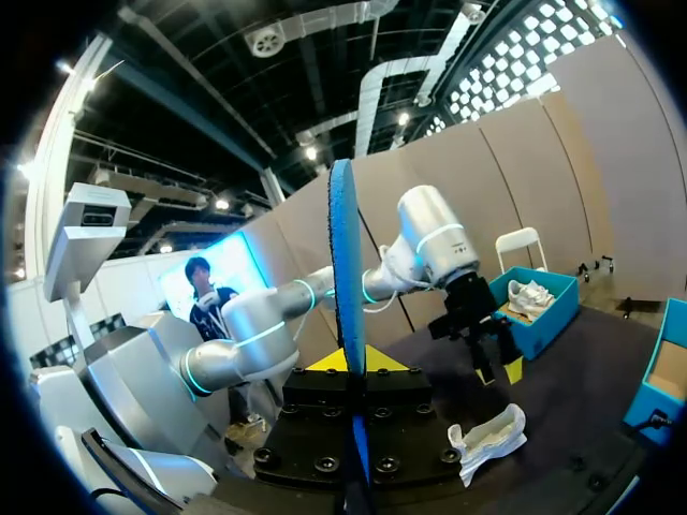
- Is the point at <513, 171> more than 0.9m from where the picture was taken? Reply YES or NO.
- YES
